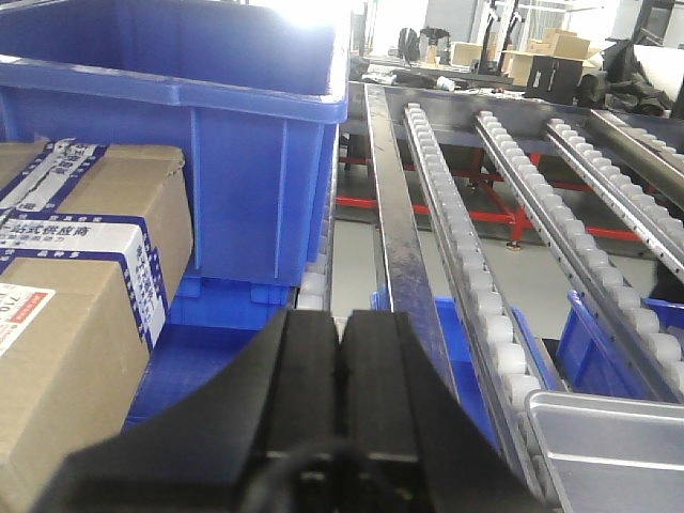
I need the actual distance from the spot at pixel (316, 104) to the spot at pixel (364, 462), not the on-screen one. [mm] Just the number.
306
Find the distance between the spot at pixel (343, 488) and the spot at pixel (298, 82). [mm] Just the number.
724
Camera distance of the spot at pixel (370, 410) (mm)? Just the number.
82
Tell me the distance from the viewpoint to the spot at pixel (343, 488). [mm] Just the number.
74
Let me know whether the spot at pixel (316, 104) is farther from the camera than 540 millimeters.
No.
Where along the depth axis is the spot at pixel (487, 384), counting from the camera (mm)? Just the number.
432
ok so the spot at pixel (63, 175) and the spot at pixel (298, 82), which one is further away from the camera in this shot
spot at pixel (298, 82)
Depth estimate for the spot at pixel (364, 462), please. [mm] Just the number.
73
